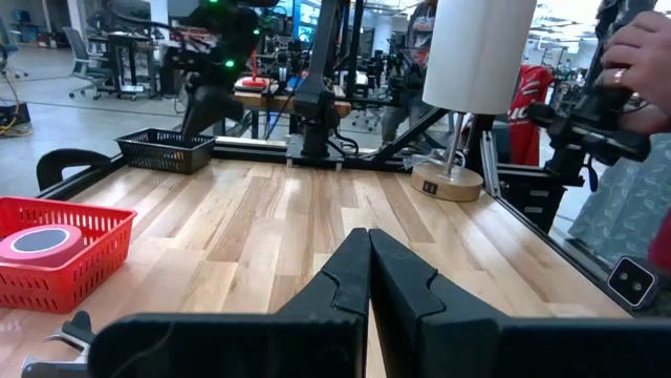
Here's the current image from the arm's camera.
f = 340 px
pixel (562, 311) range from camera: 14.7 inches
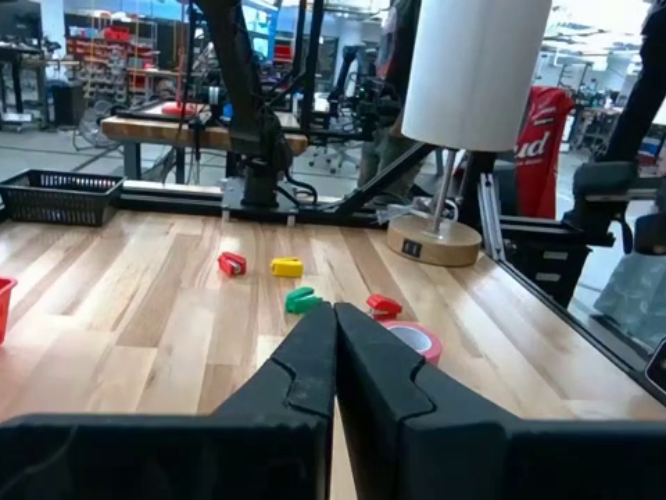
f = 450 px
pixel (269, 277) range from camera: 21.9 inches
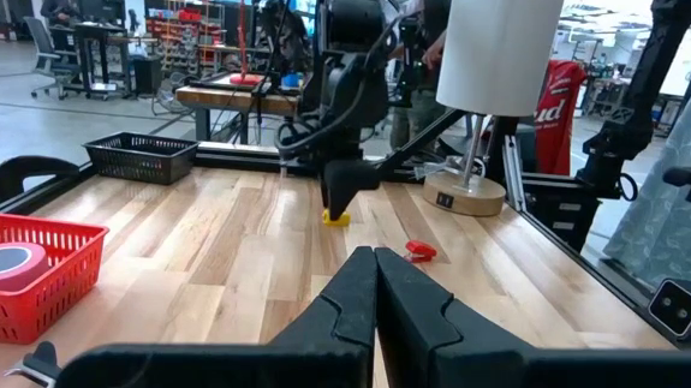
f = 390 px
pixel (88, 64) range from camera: 160.4 inches
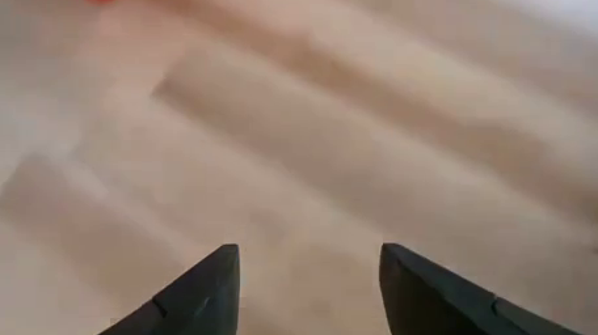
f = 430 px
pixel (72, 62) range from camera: 8.5 inches
